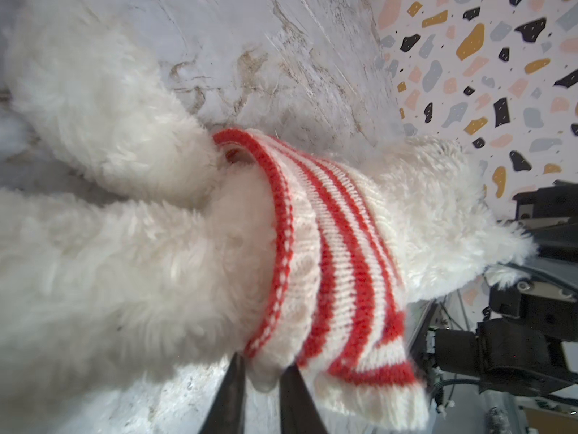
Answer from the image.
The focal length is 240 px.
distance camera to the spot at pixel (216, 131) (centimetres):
19.8
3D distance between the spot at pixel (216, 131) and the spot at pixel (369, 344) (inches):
7.0
